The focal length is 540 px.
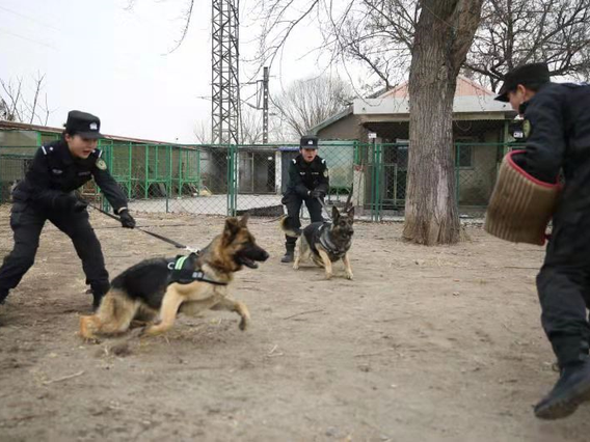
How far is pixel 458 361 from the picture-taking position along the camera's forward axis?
3831 mm

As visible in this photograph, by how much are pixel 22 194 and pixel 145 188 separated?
62.0 feet

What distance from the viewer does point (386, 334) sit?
448 centimetres

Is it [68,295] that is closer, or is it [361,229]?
[68,295]

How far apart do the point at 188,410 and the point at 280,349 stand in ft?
4.09

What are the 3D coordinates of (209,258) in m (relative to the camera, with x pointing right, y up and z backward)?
(-0.68, -0.30, -4.28)

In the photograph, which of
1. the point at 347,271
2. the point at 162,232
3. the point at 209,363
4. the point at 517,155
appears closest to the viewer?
the point at 517,155

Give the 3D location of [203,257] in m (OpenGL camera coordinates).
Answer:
(-0.74, -0.30, -4.31)

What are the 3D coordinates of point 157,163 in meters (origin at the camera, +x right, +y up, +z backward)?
(-6.10, 2.55, -23.72)

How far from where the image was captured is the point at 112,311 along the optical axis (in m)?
4.20

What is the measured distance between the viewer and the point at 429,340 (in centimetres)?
431

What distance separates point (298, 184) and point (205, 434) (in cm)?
583

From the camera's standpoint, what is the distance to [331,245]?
277 inches

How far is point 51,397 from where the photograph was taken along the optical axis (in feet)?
10.1

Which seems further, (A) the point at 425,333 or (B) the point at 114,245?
(B) the point at 114,245

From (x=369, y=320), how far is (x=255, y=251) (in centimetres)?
136

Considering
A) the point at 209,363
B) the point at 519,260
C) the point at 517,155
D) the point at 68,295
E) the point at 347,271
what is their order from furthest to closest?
the point at 519,260, the point at 347,271, the point at 68,295, the point at 209,363, the point at 517,155

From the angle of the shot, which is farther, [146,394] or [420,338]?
[420,338]

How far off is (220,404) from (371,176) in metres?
13.5

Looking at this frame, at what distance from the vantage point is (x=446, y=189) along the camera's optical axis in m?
10.3

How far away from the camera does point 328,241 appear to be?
23.2 feet

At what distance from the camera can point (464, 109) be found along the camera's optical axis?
15460 mm

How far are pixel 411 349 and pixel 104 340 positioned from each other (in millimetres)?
2390
